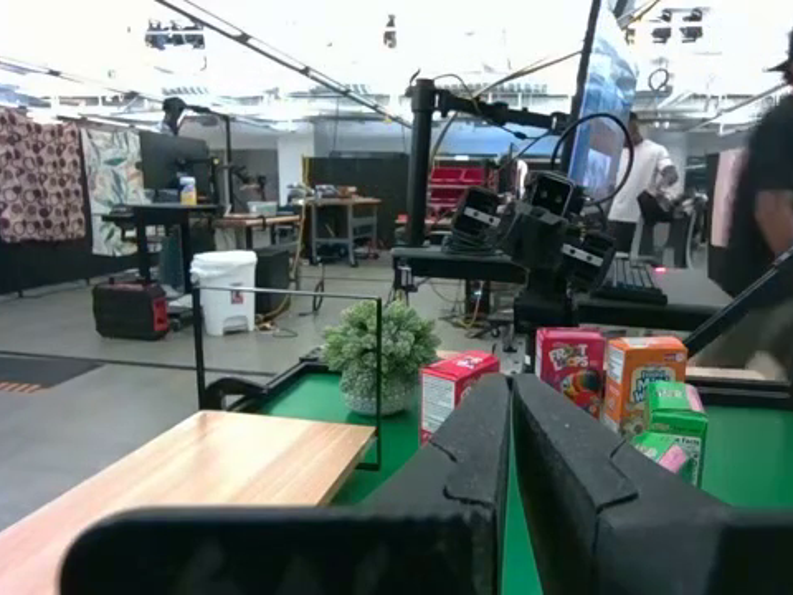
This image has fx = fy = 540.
From the jaws, how far left or right is the green box near column 676, row 415 (inches)? No need to be exact. Answer in a sentence.
The lateral shift required before the jaws line up with the green box near column 676, row 415 is 6 in right.
How far above or below the gripper's pointing line is the green box near column 676, row 415 in the wrist camera image (inches)? No need to be exact. Answer in a sentence.
Looking through the wrist camera, the vertical separation between the gripper's forward line and the green box near column 676, row 415 is 6 in down.
